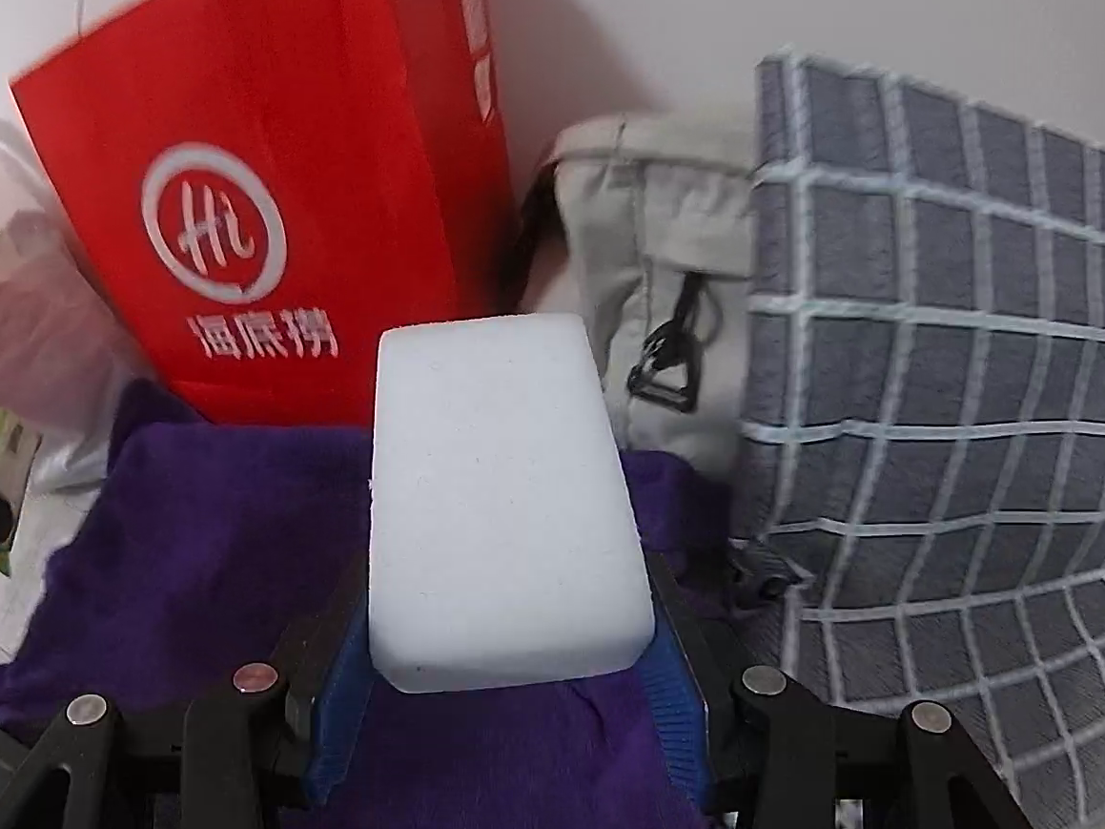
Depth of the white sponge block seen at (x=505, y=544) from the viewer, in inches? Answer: 3.9 inches
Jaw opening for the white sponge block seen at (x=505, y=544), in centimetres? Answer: 4.7 centimetres
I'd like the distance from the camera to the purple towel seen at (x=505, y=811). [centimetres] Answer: 19.2 centimetres
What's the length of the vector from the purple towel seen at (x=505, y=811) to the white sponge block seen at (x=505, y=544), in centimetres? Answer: 16.1 centimetres
